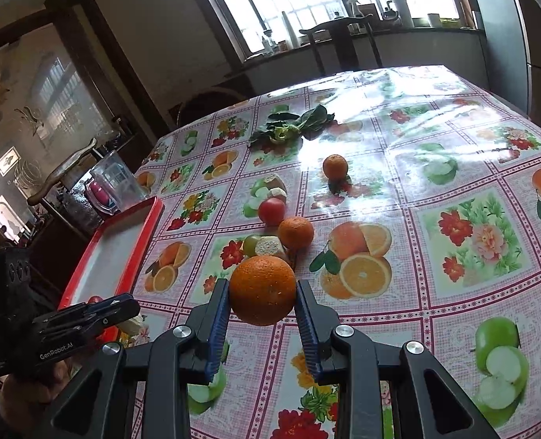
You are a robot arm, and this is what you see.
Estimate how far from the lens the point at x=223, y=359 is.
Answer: Close to 7.4 in.
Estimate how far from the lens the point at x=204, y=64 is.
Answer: Close to 59.6 in.
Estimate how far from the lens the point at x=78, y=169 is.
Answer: Close to 30.8 in.
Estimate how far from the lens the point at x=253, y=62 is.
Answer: Close to 57.0 in.
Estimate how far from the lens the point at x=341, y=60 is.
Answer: Close to 46.3 in.
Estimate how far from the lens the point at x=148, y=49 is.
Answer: Close to 53.9 in.
